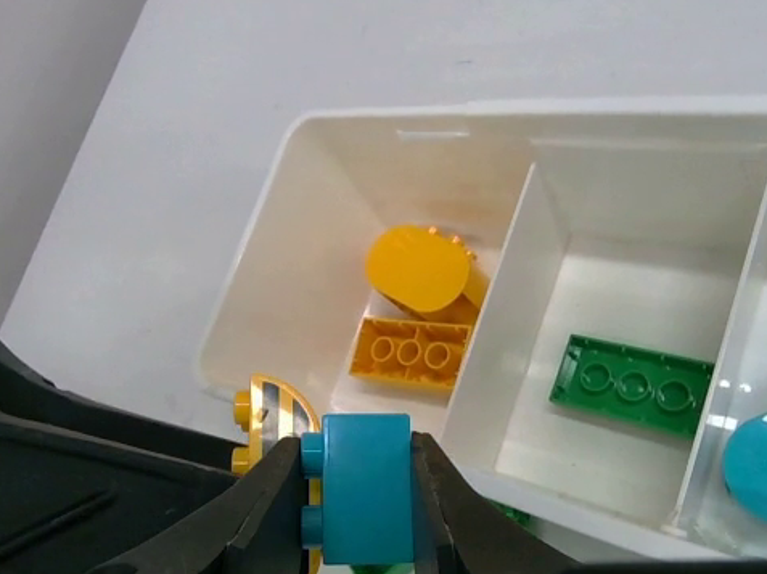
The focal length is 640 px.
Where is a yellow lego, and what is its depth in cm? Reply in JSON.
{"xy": [422, 270], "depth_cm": 31.1}
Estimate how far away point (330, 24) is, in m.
0.462
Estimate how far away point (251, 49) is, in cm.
50.3
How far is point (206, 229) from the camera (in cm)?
46.2
